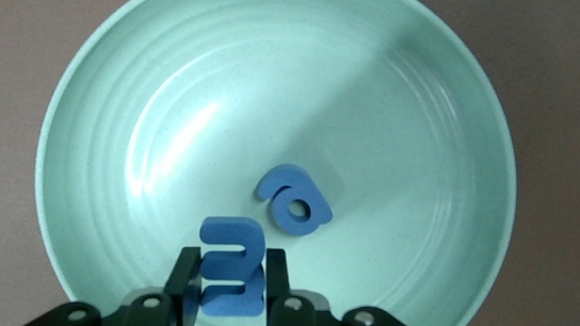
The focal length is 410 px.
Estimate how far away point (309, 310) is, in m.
0.115
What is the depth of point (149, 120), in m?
0.190
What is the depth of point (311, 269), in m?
0.199
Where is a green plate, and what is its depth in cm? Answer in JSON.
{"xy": [246, 65], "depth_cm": 18.4}
